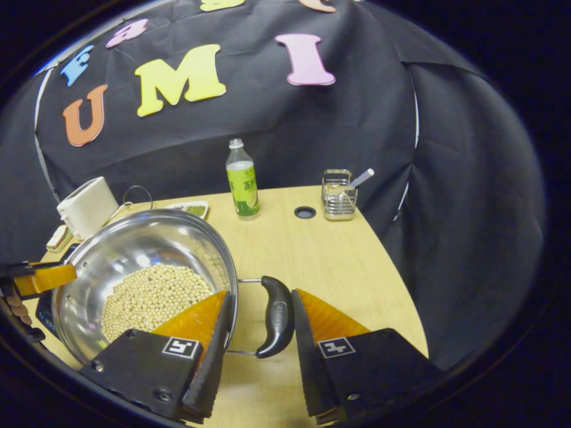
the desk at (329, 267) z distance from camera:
33 centimeters.
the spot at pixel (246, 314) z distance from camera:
25 centimeters.
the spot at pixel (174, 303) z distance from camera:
17 centimeters.
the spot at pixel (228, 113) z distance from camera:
56 centimeters.
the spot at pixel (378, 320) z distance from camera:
22 centimeters.
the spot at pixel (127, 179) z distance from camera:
60 centimeters.
